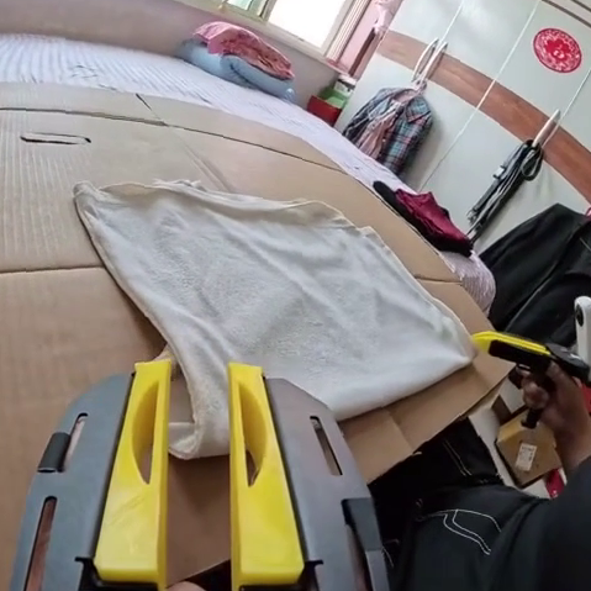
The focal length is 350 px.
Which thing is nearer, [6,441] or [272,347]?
[6,441]

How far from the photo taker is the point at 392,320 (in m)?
0.748

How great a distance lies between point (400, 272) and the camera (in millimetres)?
980

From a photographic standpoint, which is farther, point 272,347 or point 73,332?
point 272,347

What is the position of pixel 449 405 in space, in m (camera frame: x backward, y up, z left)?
(-0.662, -0.201, -0.321)

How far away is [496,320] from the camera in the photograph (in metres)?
2.836

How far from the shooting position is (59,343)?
29.8cm

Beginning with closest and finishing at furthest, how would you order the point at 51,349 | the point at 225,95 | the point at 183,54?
1. the point at 51,349
2. the point at 225,95
3. the point at 183,54

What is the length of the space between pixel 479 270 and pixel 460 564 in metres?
1.830

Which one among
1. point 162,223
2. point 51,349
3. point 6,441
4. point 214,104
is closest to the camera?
point 6,441

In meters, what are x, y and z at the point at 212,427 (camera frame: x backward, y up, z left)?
(-0.321, -0.130, 0.079)

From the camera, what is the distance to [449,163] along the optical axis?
131.16 inches

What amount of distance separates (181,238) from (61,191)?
0.235 metres

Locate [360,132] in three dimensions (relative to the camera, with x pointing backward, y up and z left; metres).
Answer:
(-3.680, 1.758, -0.778)

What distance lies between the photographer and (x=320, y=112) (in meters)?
4.198

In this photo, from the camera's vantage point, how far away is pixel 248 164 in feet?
3.379

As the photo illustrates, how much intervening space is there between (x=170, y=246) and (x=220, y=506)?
38.5 cm

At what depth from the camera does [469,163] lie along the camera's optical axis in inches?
125.54

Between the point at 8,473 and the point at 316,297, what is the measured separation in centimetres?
52.8

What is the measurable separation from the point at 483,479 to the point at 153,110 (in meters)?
1.432

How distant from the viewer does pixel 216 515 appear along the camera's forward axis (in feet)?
0.881

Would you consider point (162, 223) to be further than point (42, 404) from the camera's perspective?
Yes

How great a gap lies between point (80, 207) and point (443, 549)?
799 mm
